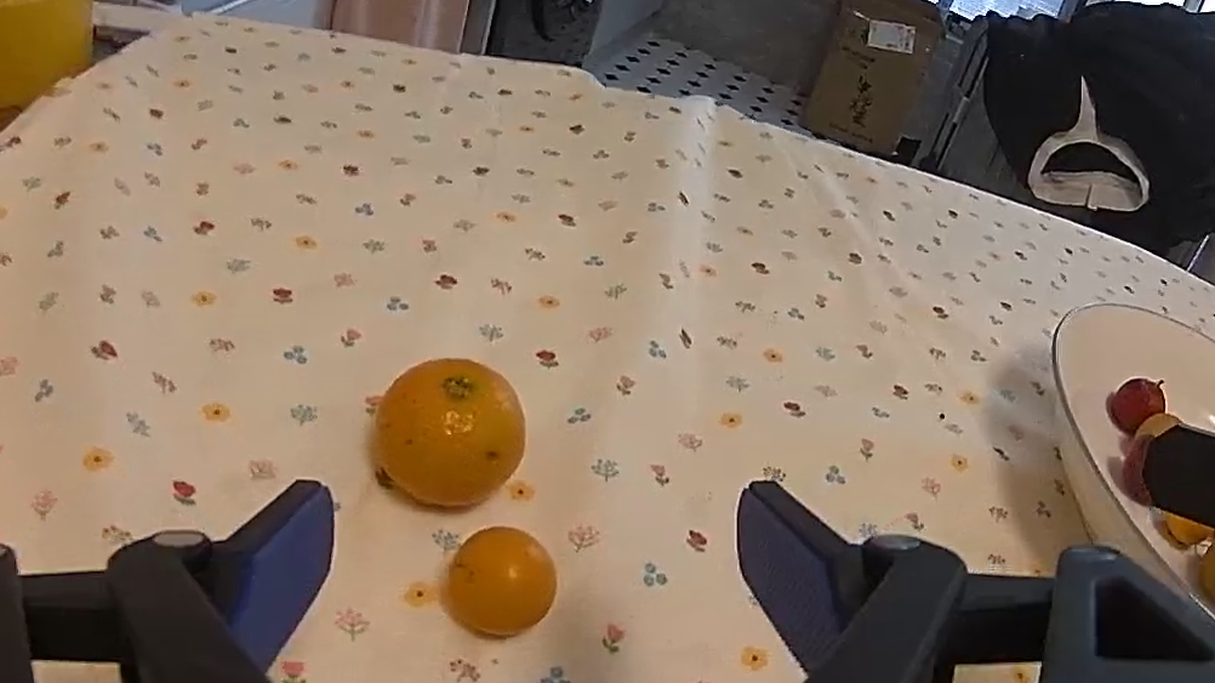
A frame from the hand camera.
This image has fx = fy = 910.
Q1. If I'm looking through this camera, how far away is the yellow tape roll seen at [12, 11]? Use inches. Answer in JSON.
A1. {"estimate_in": 12.9}

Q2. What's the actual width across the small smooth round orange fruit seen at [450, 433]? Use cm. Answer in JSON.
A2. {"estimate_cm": 3.8}

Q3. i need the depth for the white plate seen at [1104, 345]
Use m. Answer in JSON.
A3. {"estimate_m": 0.335}

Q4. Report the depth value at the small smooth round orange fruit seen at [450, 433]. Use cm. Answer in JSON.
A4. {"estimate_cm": 22.1}

